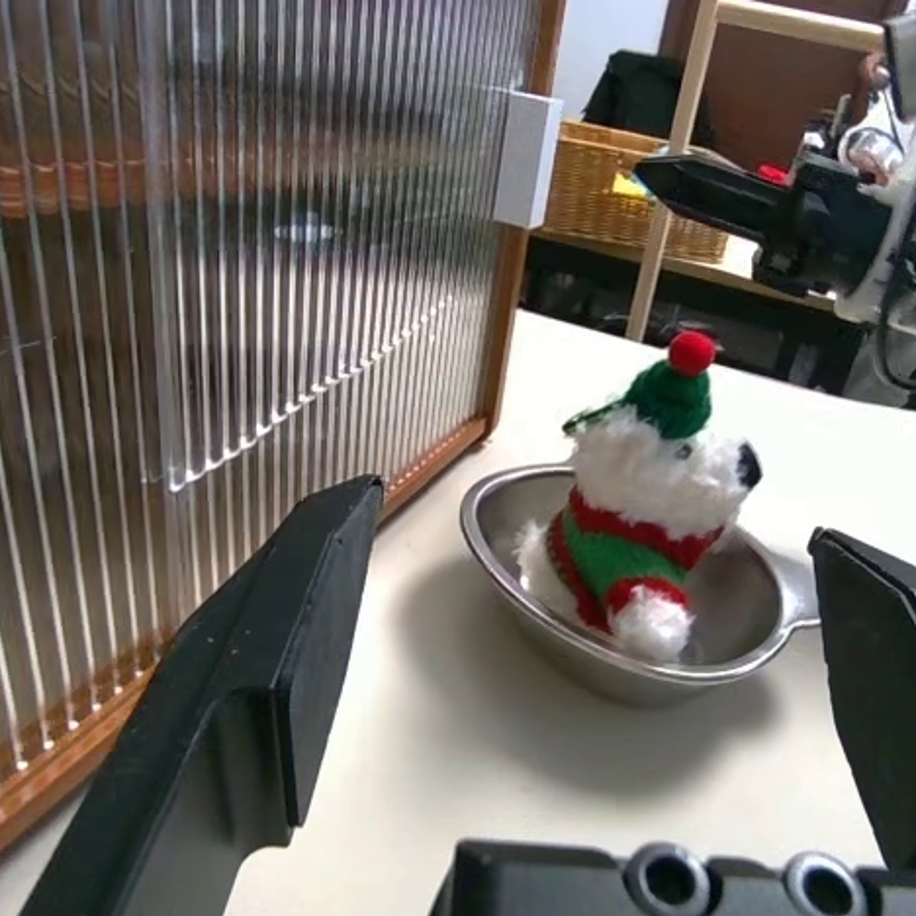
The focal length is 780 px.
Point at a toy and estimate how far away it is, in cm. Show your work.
Location: (660, 488)
Edges: (573, 453), (730, 523)
Apparent span = sqrt((730 - 573)**2 + (523 - 453)**2) = 172 px
Real span ~ 6.3 cm
Depth = focal length * real span / apparent span = 780 * 6.3 / 172 = 28.6 cm
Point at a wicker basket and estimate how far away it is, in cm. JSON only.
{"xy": [586, 206], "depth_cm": 103.0}
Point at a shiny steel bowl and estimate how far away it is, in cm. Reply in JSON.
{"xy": [746, 605], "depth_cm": 31.3}
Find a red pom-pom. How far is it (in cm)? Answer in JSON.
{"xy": [691, 353], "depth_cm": 24.8}
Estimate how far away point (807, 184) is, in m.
0.329
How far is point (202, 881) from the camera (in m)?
0.065
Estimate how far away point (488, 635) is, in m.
0.307
